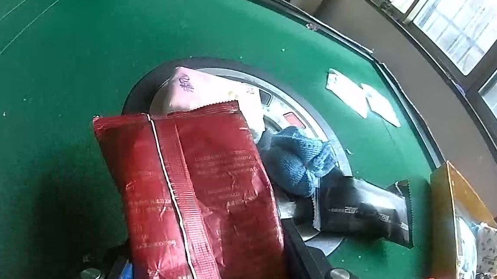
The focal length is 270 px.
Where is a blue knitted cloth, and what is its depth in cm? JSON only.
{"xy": [296, 160], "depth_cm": 18.8}
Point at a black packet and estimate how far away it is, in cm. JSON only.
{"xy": [354, 207], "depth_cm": 19.0}
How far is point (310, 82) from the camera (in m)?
0.347
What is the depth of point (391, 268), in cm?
20.2
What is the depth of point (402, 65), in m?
1.131
